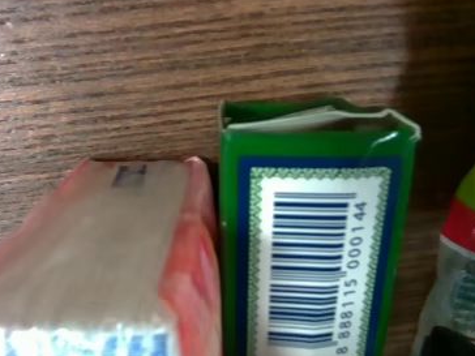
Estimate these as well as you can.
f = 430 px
Question: To end up at the green box at (313, 253), should the red box at (85, 307) be nudged left or right?
Answer: Right.

Question: To get the red box at (85, 307) over to the green box at (313, 253), would it have to move closer to the camera or farther from the camera?
Answer: Farther.

Question: In the image, which vertical direction moves the gripper away from the green box at (313, 253)?
Answer: Down.

